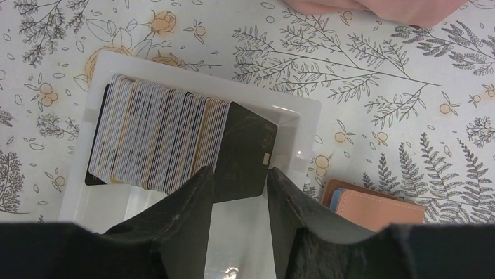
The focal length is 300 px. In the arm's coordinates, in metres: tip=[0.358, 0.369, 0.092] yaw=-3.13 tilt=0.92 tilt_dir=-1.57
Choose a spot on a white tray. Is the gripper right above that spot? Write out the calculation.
White tray: pixel (97, 206)
Going straight down, the gripper lands at: (239, 172)
Offset right in the picture ≈ -0.080 m
Offset up in the picture ≈ -0.019 m
Picture right, in the arm's axes = (cos(yaw), sin(yaw)) = (cos(-3.13), sin(-3.13)) = (-1.000, -0.012)
Picture up, in the arm's axes = (-sin(yaw), cos(yaw)) = (0.012, -1.000)
Move = offset right × picture right + offset up × picture up = -0.080 × (-1.000, -0.012) + (-0.019) × (0.012, -1.000) = (0.080, 0.020) m
Target = tip + move = (0.358, 0.369) + (0.080, 0.020) = (0.438, 0.389) m
Length of the move = √(0.080² + 0.020²) = 0.082 m
Lined up (within 0.02 m)? 0.082 ≥ 0.02, so no
